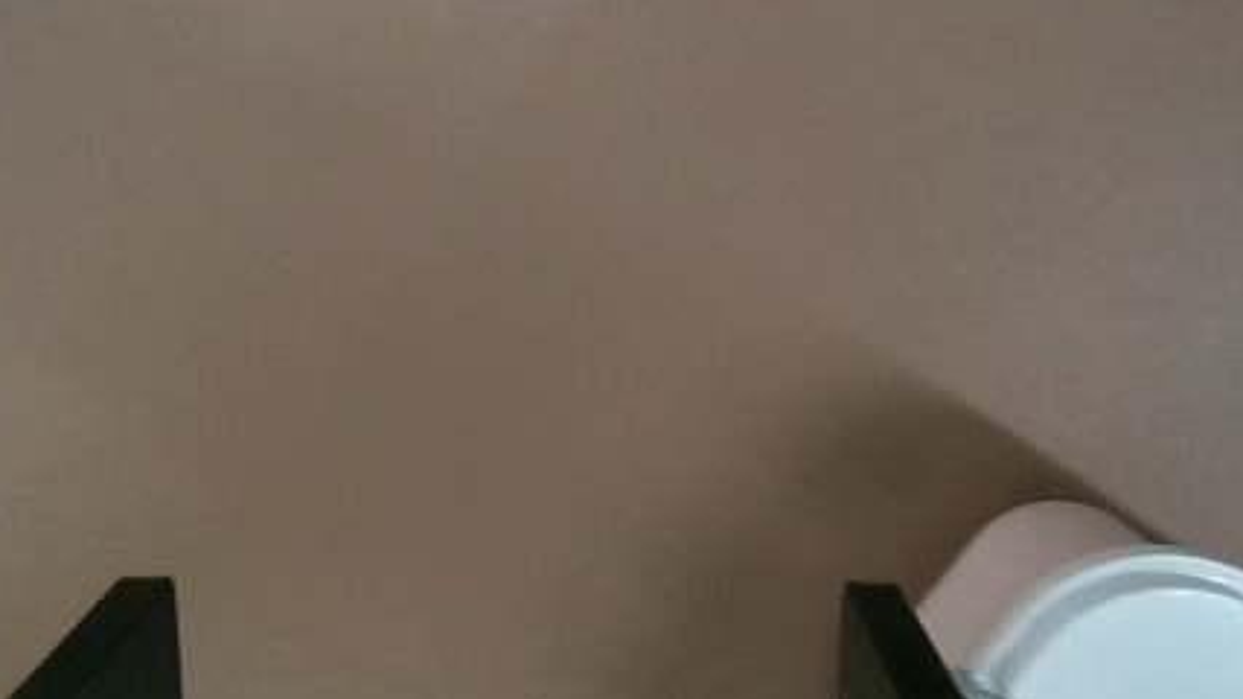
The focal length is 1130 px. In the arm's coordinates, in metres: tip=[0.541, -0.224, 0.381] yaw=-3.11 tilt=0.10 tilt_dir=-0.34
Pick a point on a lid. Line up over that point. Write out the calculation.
Lid: pixel (1200, 682)
Going straight down, the gripper lands at: (634, 302)
Offset right in the picture ≈ 0.200 m
Offset up in the picture ≈ -0.114 m
Picture right, in the arm's axes = (cos(yaw), sin(yaw)) = (cos(-3.11), sin(-3.11)) = (-1.000, -0.032)
Picture up, in the arm's axes = (-sin(yaw), cos(yaw)) = (0.032, -1.000)
Move = offset right · picture right + offset up · picture up = 0.200 · (-1.000, -0.032) + (-0.114) · (0.032, -1.000) = (-0.204, 0.108) m
New position = tip + move = (0.541, -0.224) + (-0.204, 0.108) = (0.337, -0.116) m
Length of the move = √((-0.204)² + 0.108²) = 0.231 m
Already lined up (within 0.02 m)? 0.231 ≥ 0.02, so no
